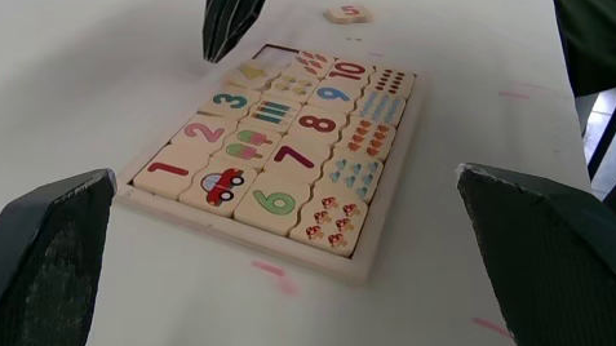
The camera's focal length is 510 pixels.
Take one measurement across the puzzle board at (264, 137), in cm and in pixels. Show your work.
True size ~ 12.6 cm
Opposite edges: (187, 112), (397, 181)
Size in the image = sqrt((397 - 187)**2 + (181 - 112)**2) = 221 px
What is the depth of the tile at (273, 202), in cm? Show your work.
True size ~ 2.6 cm
Opposite edges: (246, 194), (299, 211)
Size in the image = sqrt((299 - 246)**2 + (211 - 194)**2) = 56 px
Depth = focal length * true size / size in the image = 510 * 2.6 / 56 = 23.7 cm
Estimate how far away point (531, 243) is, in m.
0.078
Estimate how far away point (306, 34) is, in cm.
41.2
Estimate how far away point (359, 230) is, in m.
0.227
